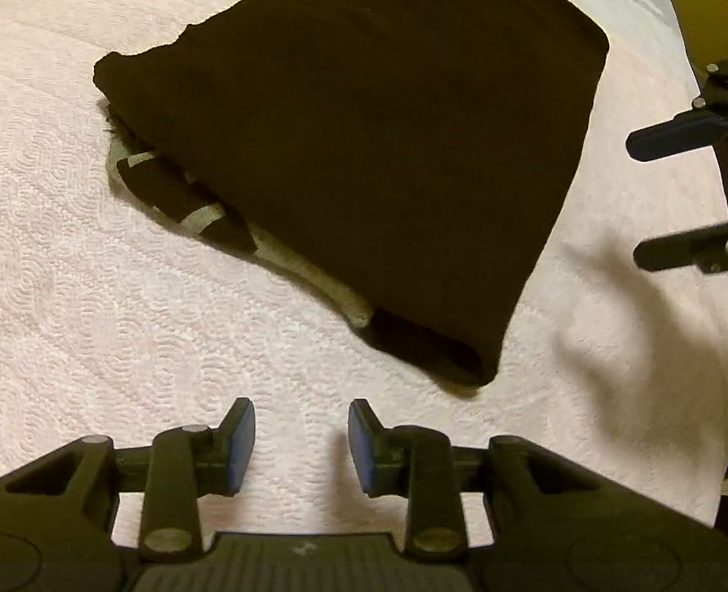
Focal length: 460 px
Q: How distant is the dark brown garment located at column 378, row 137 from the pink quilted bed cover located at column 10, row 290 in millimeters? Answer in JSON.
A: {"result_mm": 221}
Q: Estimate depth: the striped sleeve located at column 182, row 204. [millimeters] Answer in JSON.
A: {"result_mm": 222}
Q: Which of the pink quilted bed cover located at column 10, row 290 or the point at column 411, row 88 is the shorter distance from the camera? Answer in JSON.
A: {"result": "pink quilted bed cover located at column 10, row 290"}
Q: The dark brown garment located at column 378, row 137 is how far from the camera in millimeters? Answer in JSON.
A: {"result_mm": 253}
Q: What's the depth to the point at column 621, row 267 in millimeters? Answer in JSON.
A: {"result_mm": 283}
